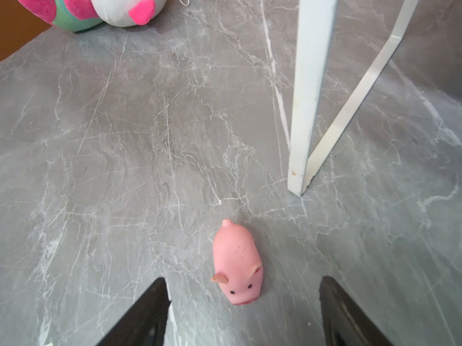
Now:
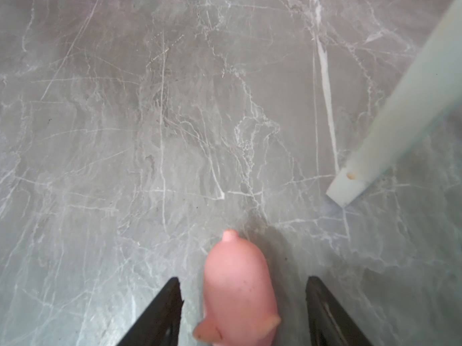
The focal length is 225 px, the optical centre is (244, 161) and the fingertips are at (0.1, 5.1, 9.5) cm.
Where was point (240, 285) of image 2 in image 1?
[236, 249]
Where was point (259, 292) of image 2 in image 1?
[248, 252]
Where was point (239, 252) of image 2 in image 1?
[233, 231]
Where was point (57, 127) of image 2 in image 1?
[93, 172]
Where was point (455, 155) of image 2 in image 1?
[370, 152]
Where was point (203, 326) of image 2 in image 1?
[216, 275]
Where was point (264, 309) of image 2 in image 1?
[252, 260]
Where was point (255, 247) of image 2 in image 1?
[244, 228]
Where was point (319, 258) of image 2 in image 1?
[288, 232]
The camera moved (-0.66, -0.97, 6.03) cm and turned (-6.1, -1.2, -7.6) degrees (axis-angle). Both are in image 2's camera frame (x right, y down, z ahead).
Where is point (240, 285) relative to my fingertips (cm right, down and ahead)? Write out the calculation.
Match in image 1: (236, 249)
Lens distortion: small
With the camera's turn undone = (236, 249) rotated by (6.1, 1.2, 7.6) degrees = (231, 221)
Disparity in y = 221 - 285 = -64 px
Pixels from centre = 221 - 161 = 60 px
Depth = (focal length * move down - pixels from centre * move ahead) / disparity = (225 * (-0.97) - 60 * 6.03) / (-64) = (-218.25 - 361.8) / (-64) = -580.05 / (-64) = 9.1 cm
Right of the camera ~ -0.1 cm
Down from the camera ~ 4.7 cm
Offset = (right, down, depth) - fingertips = (-0.1, 4.7, 9.1) - (0.1, 5.1, 9.5) = (-0.2, -0.4, -0.4) cm
Between the fingers? yes
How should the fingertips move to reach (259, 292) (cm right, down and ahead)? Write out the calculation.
Match in image 1: (248, 252)
Lens distortion: small
With the camera's turn undone = (248, 252) rotated by (6.1, 1.2, 7.6) degrees = (242, 225)
Disparity in y = 225 - 292 = -67 px
Pixels from centre = 225 - 161 = 64 px
Depth = (focal length * move down - pixels from centre * move ahead) / disparity = (225 * (-0.97) - 64 * 6.03) / (-67) = (-218.25 - 385.92) / (-67) = -604.17 / (-67) = 9.0 cm
Right of the camera ~ 0.6 cm
Down from the camera ~ 4.9 cm
Offset = (right, down, depth) - fingertips = (0.6, 4.9, 9.0) - (0.1, 5.1, 9.5) = (0.5, -0.2, -0.5) cm
Between the fingers? yes
